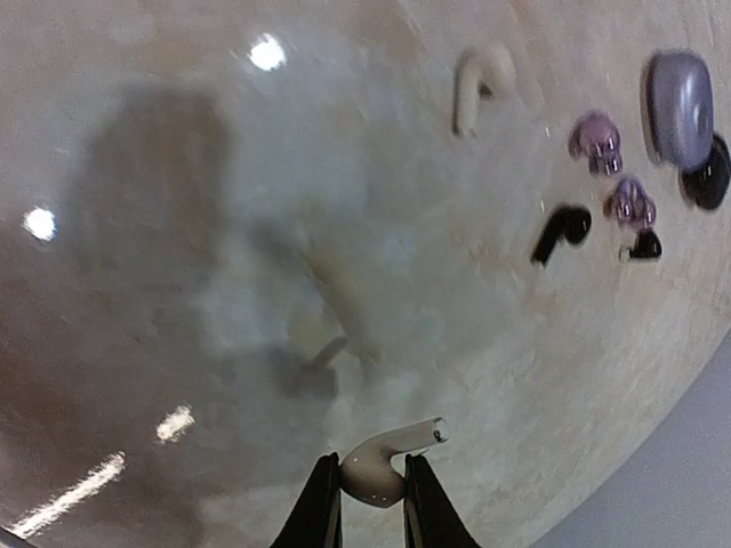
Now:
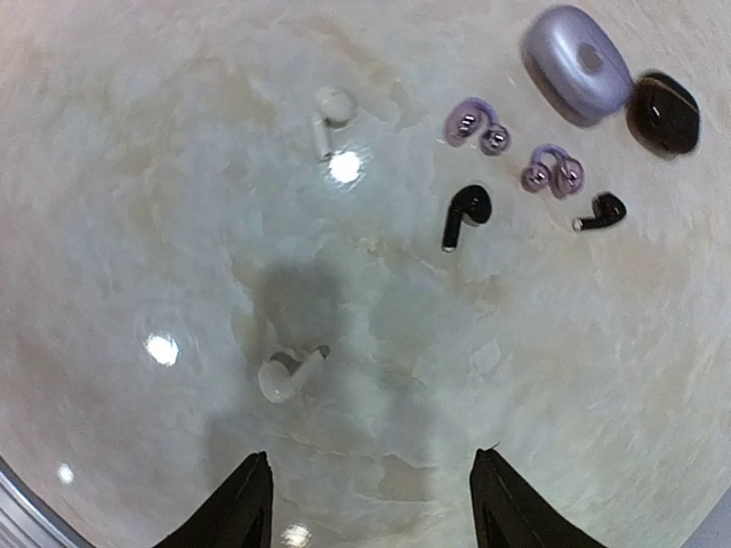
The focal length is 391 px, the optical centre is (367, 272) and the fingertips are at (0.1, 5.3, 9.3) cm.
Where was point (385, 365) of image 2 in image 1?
[444, 372]
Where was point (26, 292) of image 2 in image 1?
out of view
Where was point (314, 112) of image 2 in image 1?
[477, 70]
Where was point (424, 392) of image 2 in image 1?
[468, 394]
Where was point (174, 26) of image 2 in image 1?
out of view
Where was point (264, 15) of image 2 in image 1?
out of view
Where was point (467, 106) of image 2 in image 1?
[606, 124]
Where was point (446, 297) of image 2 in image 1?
[514, 307]
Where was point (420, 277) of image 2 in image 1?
[503, 286]
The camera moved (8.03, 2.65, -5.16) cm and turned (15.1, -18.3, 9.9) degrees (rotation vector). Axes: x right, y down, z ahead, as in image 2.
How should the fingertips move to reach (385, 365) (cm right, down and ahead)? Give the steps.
Same point in image 1: (444, 372)
Lens distortion: small
Without the rotation = (444, 372) rotated by (-15.1, 18.3, -9.9) degrees = (639, 486)
Disparity in x = 639 - 385 = 254 px
Pixels from centre = 639 - 367 = 272 px
Depth = (focal length × move right - pixels from centre × move ahead) / disparity = (391 × 8.03 - 272 × (-5.16)) / 254 = (3139.73 - (-1403.52)) / 254 = 4543.25 / 254 = 17.9 cm
Right of the camera ≈ 0.9 cm
Down from the camera ≈ 4.4 cm
From the fingertips = (right, down, depth) - fingertips = (0.9, 4.4, 17.9) - (0.1, 5.3, 9.3) = (0.8, -0.9, 8.6) cm
Is that point where the fingertips would close? no
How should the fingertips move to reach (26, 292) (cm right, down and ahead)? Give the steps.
Same point in image 1: out of view, so can't triangulate
Depth ≈ 15.2 cm
Right of the camera ≈ -18.1 cm
Down from the camera ≈ 1.1 cm
From the fingertips = (right, down, depth) - fingertips = (-18.1, 1.1, 15.2) - (0.1, 5.3, 9.3) = (-18.2, -4.2, 5.9) cm
Is that point where the fingertips would close? no
